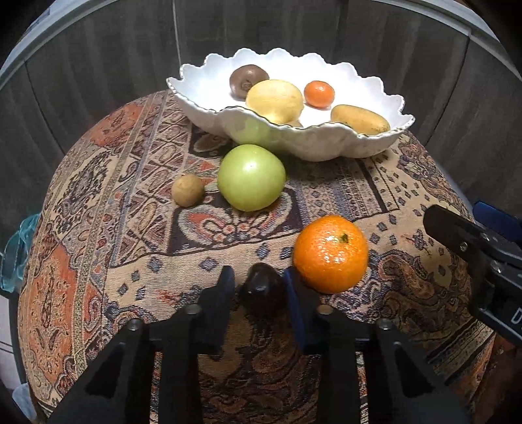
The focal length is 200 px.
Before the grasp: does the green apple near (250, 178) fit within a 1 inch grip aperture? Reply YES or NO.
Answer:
NO
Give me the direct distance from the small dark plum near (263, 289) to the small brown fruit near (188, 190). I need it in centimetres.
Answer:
About 8.9 centimetres.
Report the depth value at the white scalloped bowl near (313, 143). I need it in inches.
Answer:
Its depth is about 5.1 inches.
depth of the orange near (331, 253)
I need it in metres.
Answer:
That's 0.099 metres.
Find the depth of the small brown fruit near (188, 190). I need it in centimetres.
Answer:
It's roughly 14.1 centimetres from the lens.
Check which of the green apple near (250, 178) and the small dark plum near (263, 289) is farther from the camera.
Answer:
the green apple
